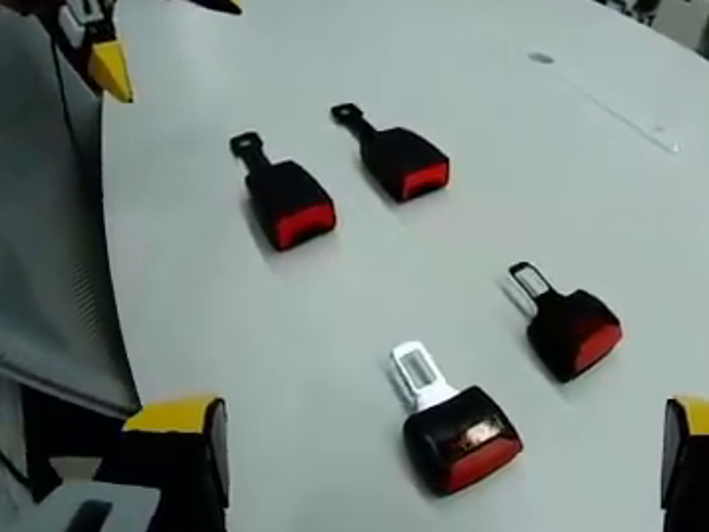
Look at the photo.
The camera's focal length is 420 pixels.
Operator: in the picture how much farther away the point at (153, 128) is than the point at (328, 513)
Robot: 230 mm
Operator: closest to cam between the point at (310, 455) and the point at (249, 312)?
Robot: The point at (310, 455)
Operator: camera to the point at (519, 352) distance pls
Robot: 260 mm
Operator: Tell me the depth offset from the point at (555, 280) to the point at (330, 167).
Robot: 83 mm
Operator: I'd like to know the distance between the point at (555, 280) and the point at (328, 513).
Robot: 231 mm
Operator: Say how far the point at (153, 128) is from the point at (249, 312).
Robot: 285 mm
